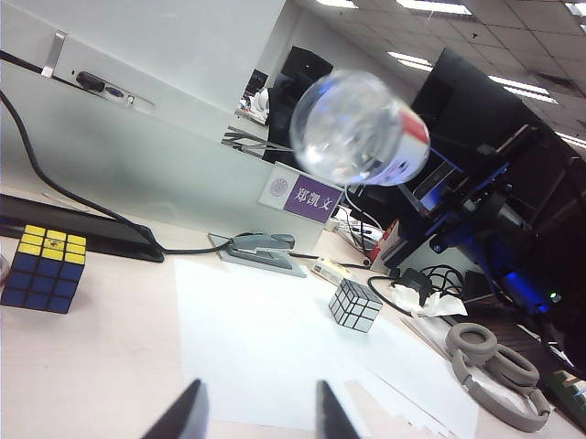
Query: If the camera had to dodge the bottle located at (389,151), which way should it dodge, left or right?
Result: left
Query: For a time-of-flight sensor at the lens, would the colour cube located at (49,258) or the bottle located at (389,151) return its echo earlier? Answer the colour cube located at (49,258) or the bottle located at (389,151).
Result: the bottle
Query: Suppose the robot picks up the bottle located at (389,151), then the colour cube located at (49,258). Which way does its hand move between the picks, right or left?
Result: left
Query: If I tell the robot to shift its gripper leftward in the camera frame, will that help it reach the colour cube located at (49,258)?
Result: yes
